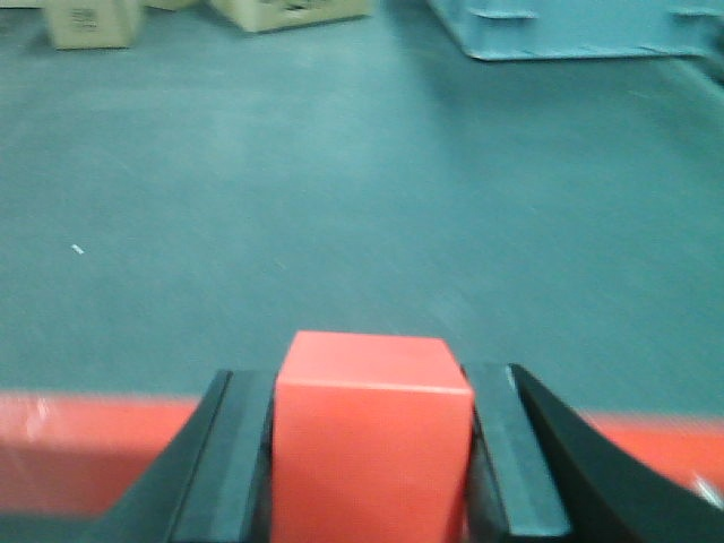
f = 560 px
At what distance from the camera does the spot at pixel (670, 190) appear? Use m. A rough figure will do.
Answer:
It's about 0.60 m away.
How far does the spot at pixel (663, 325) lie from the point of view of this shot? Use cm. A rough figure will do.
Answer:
45 cm.
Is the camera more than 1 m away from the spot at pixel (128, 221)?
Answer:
No.
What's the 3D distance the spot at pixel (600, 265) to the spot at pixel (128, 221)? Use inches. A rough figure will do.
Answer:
Roughly 17 in in a straight line.
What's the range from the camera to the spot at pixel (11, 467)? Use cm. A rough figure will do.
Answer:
34 cm from the camera.
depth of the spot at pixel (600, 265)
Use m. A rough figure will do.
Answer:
Roughly 0.50 m from the viewpoint.
